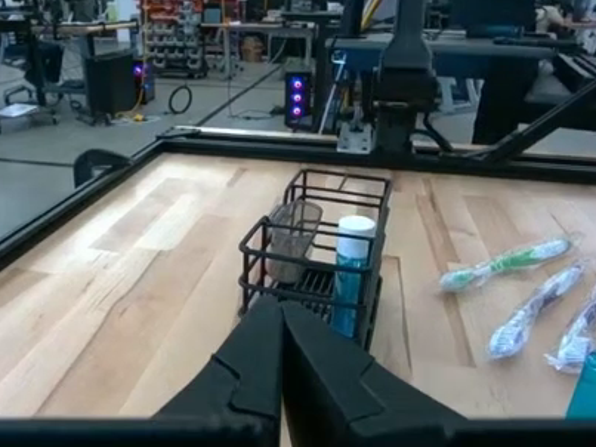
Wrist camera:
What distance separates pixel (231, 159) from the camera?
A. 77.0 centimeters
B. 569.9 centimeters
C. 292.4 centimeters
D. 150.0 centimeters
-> A. 77.0 centimeters
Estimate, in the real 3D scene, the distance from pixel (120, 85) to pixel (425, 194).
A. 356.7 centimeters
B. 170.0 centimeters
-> A. 356.7 centimeters
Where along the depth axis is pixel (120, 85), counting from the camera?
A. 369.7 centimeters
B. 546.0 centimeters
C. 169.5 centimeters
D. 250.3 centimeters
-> A. 369.7 centimeters
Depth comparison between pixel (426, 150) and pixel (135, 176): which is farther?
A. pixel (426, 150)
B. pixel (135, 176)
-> A. pixel (426, 150)
